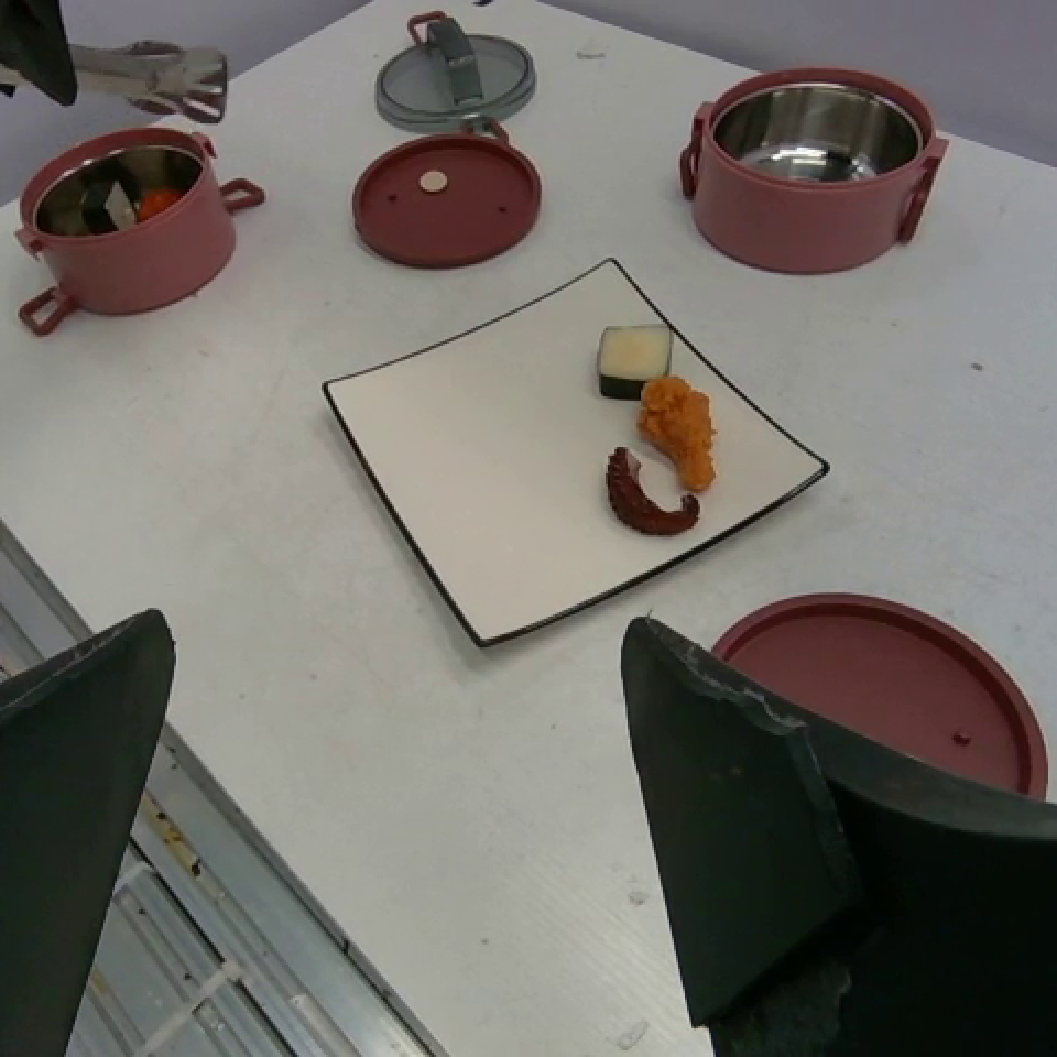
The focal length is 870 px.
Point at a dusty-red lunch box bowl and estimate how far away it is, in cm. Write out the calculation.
Position in the image: (113, 188)
Endpoints: (23, 246), (261, 191)
Apparent size = sqrt((261 - 23)^2 + (246 - 191)^2) = 244 px
Real size: about 19.5 cm
Distance = focal length * real size / apparent size = 870 * 19.5 / 244 = 69.5 cm
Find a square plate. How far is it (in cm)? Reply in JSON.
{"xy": [485, 434], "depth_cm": 51.6}
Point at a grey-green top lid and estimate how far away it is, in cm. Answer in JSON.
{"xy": [461, 78], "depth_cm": 73.1}
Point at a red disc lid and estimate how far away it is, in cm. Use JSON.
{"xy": [873, 666], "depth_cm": 41.0}
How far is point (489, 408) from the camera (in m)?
0.529
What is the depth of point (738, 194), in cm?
56.2
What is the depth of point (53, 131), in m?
0.800
